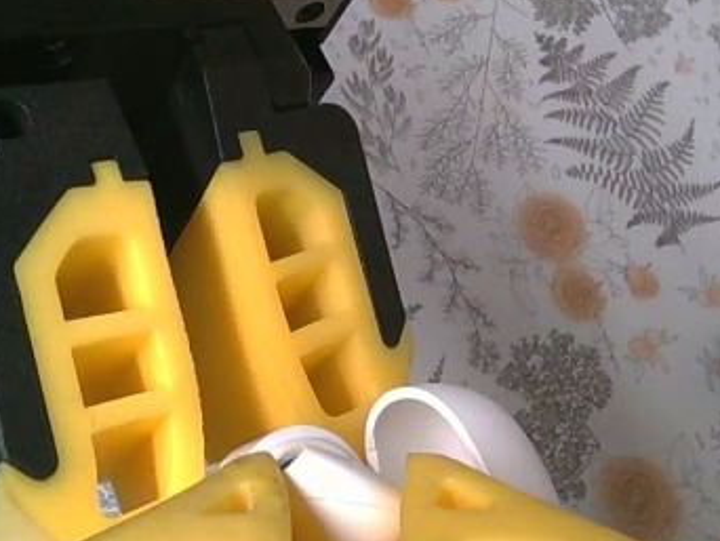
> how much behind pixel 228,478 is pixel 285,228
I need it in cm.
About 3.9cm
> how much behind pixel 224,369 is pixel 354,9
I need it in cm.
About 38.2cm
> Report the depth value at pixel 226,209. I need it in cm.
About 11.6cm
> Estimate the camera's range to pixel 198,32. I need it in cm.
About 11.9cm
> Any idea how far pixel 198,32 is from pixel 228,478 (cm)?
About 6.6cm
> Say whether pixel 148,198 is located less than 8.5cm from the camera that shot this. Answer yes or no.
No
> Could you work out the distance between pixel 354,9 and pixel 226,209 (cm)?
About 41.8cm
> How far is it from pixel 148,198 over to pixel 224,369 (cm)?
About 3.0cm
